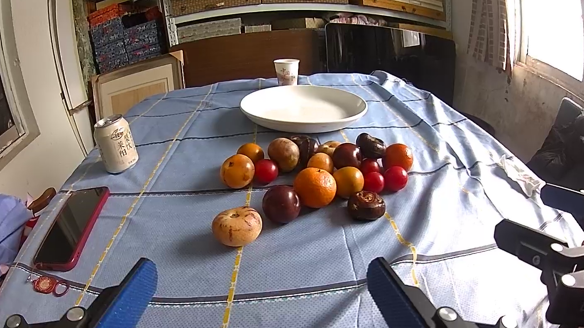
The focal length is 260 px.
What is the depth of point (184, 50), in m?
1.322
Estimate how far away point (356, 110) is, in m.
0.470
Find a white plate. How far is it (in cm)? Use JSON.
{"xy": [294, 108], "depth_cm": 53.6}
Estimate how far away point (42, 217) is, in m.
0.294
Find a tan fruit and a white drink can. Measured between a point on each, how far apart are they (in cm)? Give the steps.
Tan fruit: pixel (238, 226), depth ≈ 22.4 cm
White drink can: pixel (114, 139), depth ≈ 35.4 cm
Gap across the image ≈ 24.2 cm
Depth gap = 35.4 − 22.4 = 13.0 cm
Total distance = √(gap across the image² + depth gap²) = √(24.2² + 13.0²) = 27.5 cm
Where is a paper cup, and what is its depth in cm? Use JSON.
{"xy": [284, 66], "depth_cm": 64.1}
